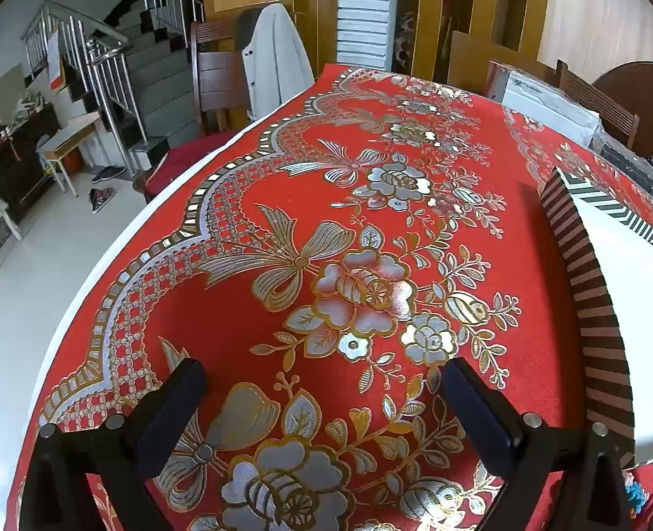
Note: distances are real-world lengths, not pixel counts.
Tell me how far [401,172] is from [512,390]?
0.17 m

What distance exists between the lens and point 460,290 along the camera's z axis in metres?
0.14

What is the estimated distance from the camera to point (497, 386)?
104 millimetres

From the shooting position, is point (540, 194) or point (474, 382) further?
point (540, 194)

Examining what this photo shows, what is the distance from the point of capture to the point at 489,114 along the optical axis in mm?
337

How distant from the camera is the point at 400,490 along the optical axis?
80 mm

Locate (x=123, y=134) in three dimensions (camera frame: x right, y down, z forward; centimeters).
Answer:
(-142.5, -95.1, 146.5)

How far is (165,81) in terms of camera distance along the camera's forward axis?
5.543 ft

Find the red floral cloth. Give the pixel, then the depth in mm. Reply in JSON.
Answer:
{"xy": [279, 228], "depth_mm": 166}

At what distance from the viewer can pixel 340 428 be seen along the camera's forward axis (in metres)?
0.10

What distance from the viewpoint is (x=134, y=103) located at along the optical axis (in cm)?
136.0

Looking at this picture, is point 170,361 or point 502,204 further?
point 502,204

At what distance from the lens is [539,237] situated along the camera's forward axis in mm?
168

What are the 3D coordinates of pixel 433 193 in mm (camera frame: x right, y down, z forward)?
(77, -52, 191)

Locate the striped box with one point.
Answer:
(602, 301)

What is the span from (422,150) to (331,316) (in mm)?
188

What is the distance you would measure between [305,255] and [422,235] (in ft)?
0.23

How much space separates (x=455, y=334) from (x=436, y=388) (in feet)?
0.10

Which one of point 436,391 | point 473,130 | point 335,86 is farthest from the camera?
point 335,86
